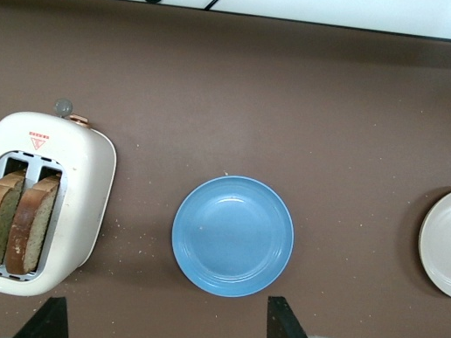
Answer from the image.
Prompt: Fill the blank with right or left so the sentence is correct for the camera view: 'The gripper is not to the ___ of the white toaster near x=42, y=145.'
Response: left

Prompt: If you pan a magnifier upward starting at the photo's bottom edge, which of the white toaster near x=42, y=145 or the bread slice near x=32, y=216 does it pass over first?
Response: the bread slice

